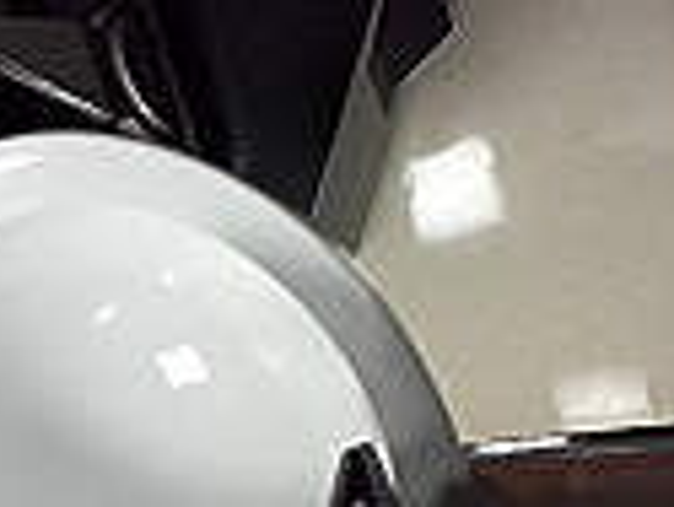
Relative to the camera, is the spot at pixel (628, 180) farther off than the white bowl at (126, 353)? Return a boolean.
true

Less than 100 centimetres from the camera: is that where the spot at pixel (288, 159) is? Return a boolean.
true

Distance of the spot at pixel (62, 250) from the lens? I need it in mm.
146 millimetres

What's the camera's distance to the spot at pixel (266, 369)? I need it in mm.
148 millimetres

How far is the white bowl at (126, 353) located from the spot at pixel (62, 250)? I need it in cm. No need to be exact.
4 centimetres

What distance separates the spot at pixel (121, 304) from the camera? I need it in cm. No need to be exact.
15 centimetres

